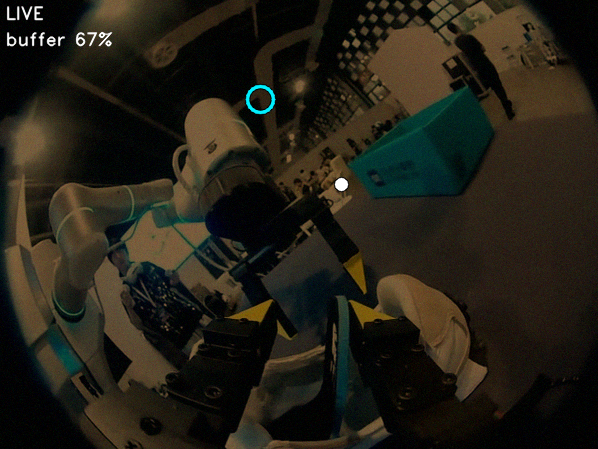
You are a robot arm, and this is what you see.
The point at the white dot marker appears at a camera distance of 8.7 feet.
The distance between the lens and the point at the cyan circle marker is 18.1 feet.
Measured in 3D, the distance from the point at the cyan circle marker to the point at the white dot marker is 17.2 feet.
